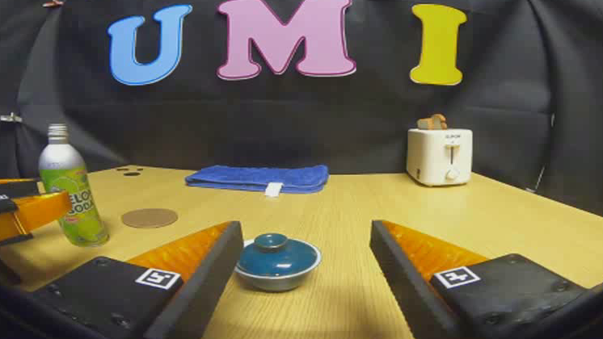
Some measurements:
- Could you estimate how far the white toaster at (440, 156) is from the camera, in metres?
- The white toaster at (440, 156) sits about 0.468 metres away.
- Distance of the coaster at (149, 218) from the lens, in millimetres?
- I'd estimate 329 millimetres.
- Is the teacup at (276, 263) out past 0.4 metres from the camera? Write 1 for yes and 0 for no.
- 0
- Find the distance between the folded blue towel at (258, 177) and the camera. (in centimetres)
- Roughly 59.3 centimetres from the viewpoint.
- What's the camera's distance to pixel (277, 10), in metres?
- The camera is 0.481 metres from pixel (277, 10).
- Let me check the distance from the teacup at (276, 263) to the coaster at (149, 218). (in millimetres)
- That's roughly 276 millimetres.
